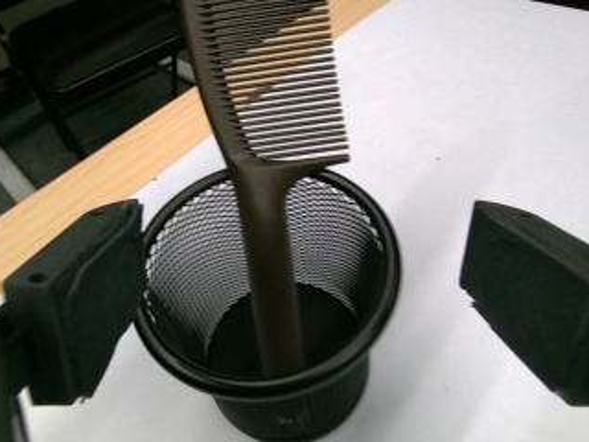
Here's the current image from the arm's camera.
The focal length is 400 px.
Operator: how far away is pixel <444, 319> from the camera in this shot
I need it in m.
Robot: 0.216
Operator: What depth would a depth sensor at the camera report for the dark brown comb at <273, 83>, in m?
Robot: 0.132
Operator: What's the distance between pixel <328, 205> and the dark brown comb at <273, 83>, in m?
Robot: 0.053
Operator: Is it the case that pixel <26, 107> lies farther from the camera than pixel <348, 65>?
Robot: Yes.
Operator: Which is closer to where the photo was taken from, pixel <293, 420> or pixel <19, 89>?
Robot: pixel <293, 420>
